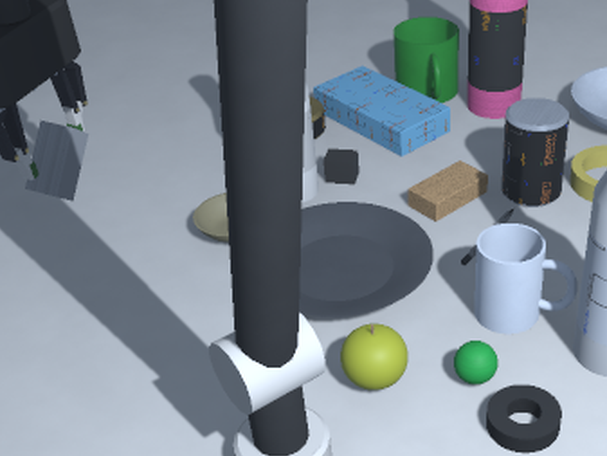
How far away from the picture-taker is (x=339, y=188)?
116.4 cm

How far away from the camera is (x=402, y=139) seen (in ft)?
3.931

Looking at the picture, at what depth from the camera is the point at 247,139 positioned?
21.39 inches

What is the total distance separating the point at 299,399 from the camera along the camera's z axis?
29.42 inches

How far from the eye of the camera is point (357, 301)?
3.176ft
